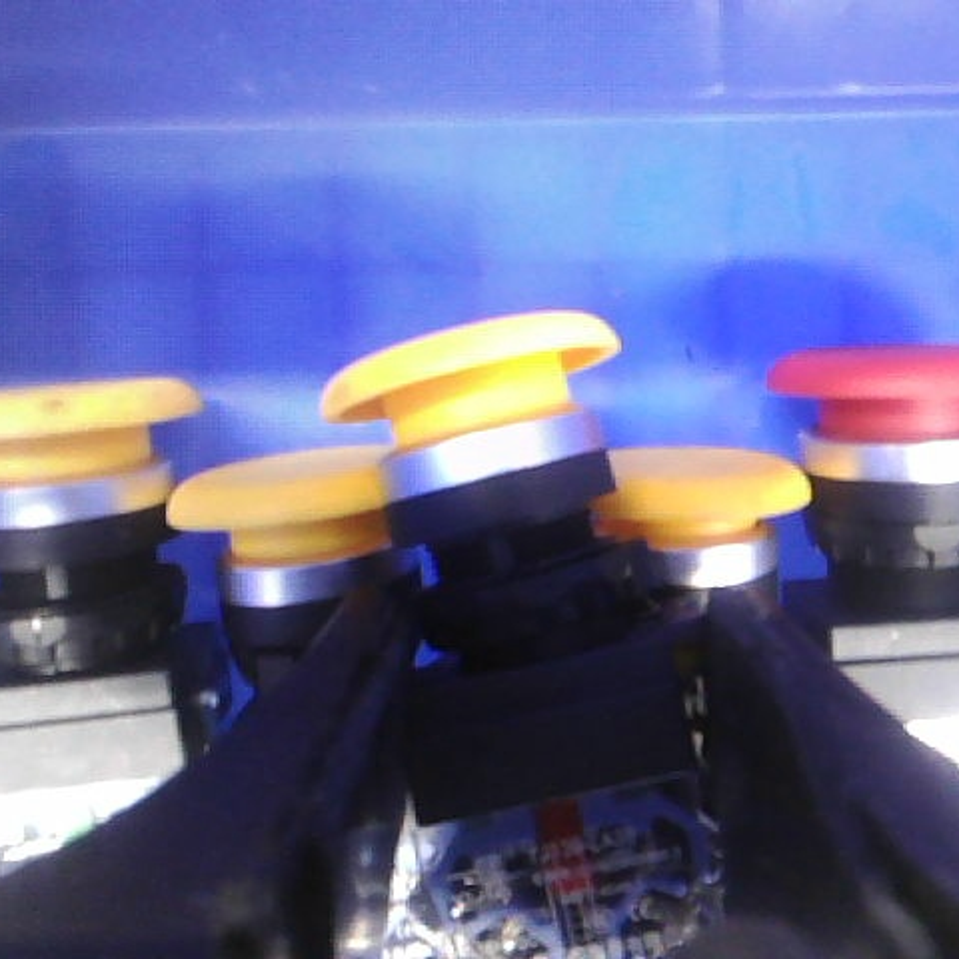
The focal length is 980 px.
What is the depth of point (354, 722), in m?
0.089
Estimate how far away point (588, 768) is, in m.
0.111
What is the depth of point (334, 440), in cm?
16.6
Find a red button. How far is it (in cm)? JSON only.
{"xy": [882, 394], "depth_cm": 13.5}
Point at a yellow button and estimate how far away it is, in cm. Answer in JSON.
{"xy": [468, 378], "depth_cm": 11.5}
